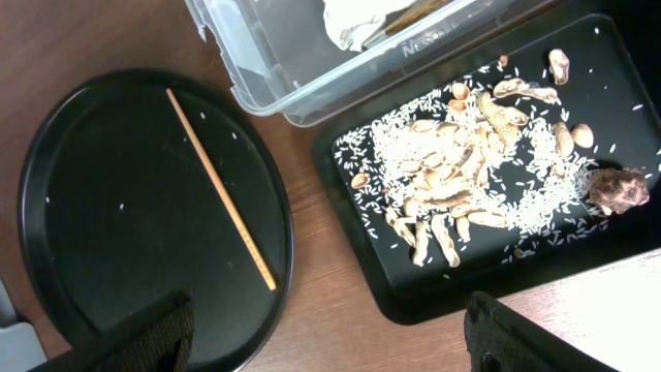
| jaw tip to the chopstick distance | 30.2 cm |
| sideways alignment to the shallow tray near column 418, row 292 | 8.5 cm to the right |
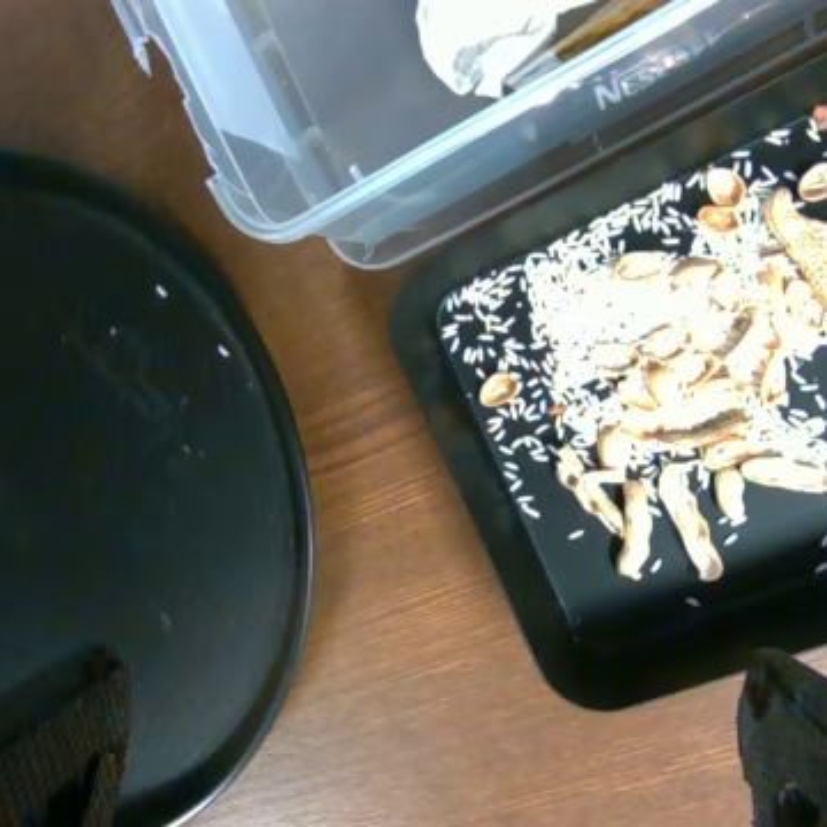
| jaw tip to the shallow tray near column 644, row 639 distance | 24.4 cm |
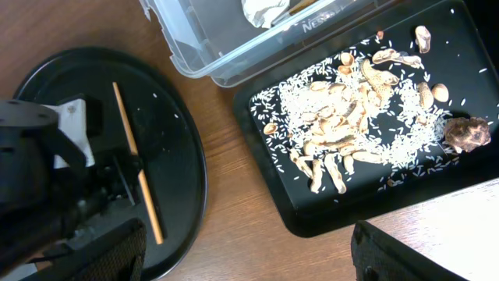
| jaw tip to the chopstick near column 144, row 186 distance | 31.3 cm |
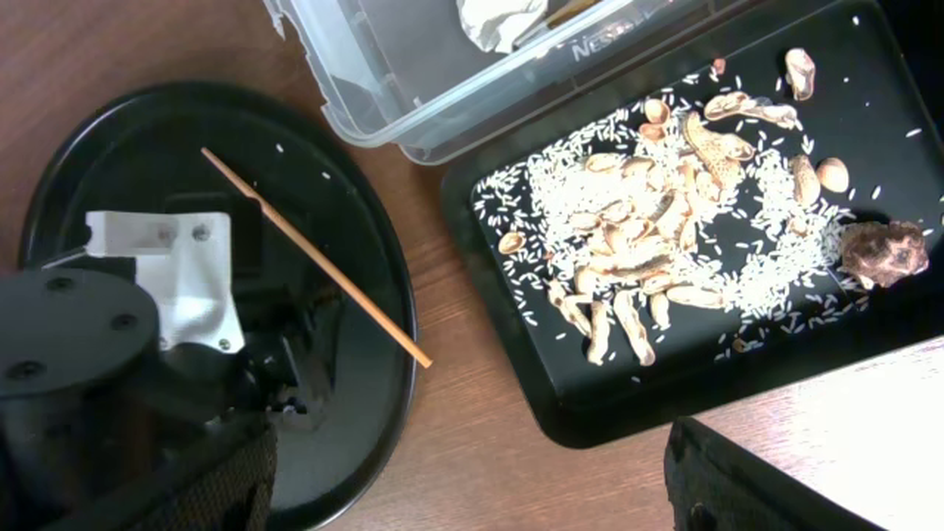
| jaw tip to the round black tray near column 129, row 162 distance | 41.9 cm |
